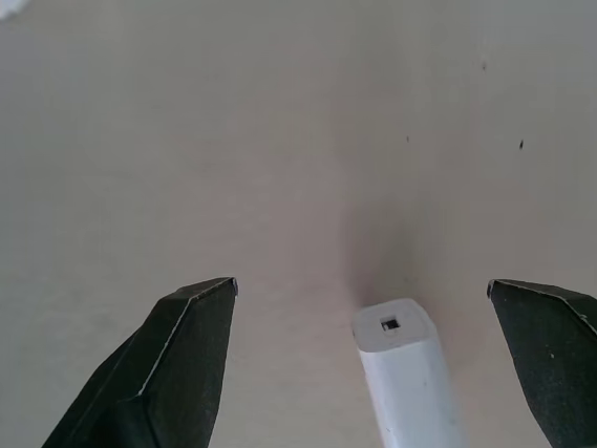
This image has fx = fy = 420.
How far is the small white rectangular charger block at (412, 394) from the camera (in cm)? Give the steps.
Real span ≈ 2.3 cm
Edge pixels: (372, 405), (450, 384)
Apparent span = √((450 − 372)² + (405 − 384)²) = 81 px
Depth = focal length × real span ÷ apparent span = 420 × 2.3 ÷ 81 = 11.9 cm
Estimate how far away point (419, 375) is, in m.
0.11
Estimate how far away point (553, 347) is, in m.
0.08
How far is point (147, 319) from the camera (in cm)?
7.2
